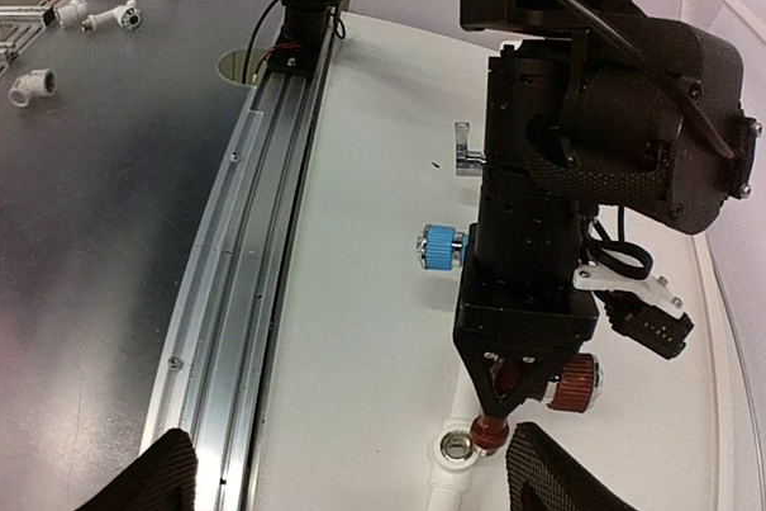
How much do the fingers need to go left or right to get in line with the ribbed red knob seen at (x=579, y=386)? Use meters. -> Around 0.132 meters right.
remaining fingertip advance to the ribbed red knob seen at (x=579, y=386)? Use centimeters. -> 9.7 centimeters or so.
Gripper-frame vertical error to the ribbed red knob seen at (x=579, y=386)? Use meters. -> It's 0.093 meters down in the gripper's frame.
